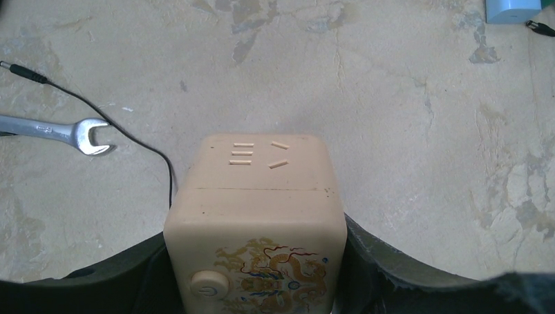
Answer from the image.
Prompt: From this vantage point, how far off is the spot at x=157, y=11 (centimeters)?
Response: I'd say 27.4 cm.

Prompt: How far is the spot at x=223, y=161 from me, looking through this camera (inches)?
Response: The spot at x=223, y=161 sits about 4.3 in away.

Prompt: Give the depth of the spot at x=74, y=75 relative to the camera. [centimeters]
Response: Approximately 26.5 cm.

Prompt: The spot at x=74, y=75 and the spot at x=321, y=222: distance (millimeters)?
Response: Close to 277 mm.

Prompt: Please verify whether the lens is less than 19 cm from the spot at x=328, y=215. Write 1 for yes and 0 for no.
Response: 1

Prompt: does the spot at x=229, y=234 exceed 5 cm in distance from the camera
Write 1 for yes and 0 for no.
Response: 1

